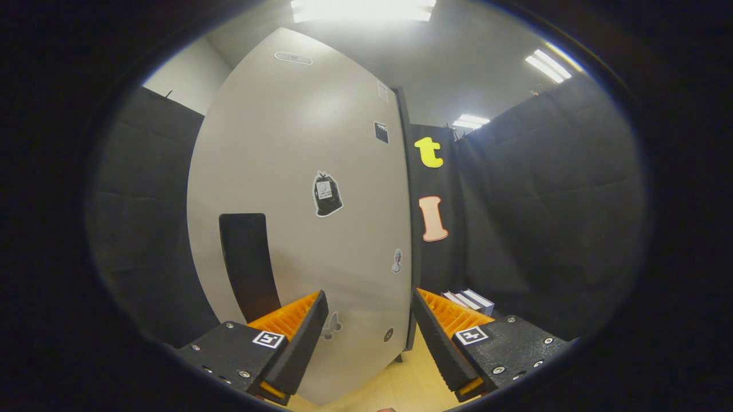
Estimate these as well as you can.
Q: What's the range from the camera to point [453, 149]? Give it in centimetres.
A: around 129.9 centimetres
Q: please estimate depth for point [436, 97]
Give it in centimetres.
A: around 206.1 centimetres
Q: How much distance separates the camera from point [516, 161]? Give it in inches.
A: around 29.8 inches
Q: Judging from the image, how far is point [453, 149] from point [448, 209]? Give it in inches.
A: around 23.1 inches
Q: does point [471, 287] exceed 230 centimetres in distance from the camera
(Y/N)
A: N
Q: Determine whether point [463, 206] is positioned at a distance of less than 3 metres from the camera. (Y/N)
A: Y
